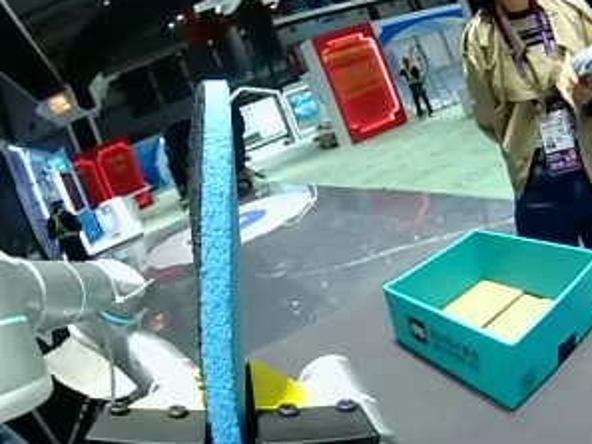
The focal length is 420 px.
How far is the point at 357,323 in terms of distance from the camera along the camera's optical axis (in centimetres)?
106.4

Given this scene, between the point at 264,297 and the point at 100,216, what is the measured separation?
4.97 m

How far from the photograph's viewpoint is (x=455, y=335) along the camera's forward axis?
68.2 cm

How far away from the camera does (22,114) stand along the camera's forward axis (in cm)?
696.6

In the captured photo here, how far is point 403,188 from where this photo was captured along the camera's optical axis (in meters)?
4.91

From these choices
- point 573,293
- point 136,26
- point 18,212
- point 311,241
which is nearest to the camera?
point 573,293

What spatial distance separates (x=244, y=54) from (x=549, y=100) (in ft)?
25.25

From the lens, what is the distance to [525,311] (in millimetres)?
803

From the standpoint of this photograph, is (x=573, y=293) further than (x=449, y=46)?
No

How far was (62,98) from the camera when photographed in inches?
286.56

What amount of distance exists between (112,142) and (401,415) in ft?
26.67

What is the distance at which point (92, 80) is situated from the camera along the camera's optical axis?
7.22 metres

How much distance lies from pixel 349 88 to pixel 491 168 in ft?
14.24

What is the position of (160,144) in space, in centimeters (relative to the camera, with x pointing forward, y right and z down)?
(777.7, -259.9, -151.4)

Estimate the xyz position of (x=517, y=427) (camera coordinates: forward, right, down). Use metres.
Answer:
(0.548, 0.363, 0.321)

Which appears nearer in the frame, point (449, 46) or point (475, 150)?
point (475, 150)

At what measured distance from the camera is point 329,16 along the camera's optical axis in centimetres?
821.4
